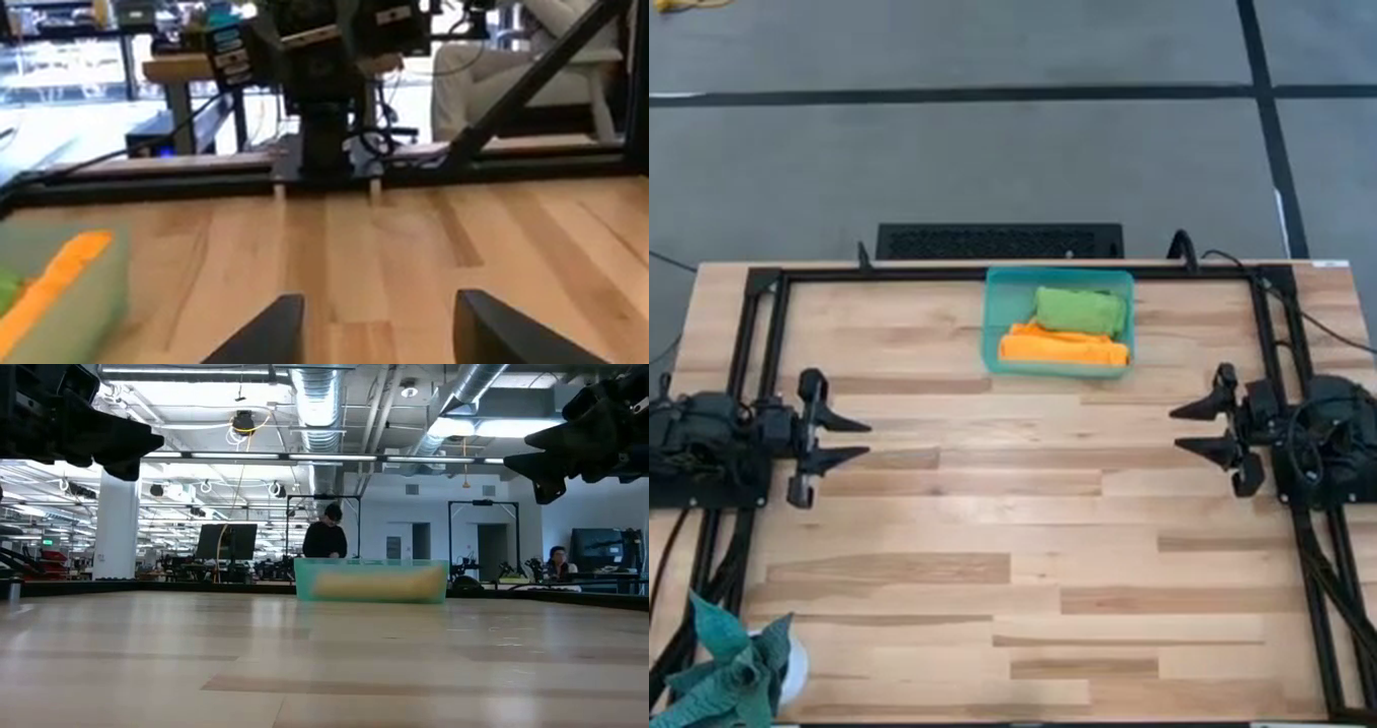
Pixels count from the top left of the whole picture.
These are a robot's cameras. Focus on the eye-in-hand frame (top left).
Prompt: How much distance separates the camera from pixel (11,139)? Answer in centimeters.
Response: Looks like 361.5 cm.

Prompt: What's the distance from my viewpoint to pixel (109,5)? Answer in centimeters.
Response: Maybe 347.1 cm.

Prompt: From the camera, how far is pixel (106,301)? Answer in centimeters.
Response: About 46.7 cm.

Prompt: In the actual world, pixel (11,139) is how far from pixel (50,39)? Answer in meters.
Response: The distance is about 0.613 m.

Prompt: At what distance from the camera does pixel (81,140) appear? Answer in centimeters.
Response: The camera is 343.4 cm from pixel (81,140).

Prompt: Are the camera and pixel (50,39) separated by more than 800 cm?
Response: No

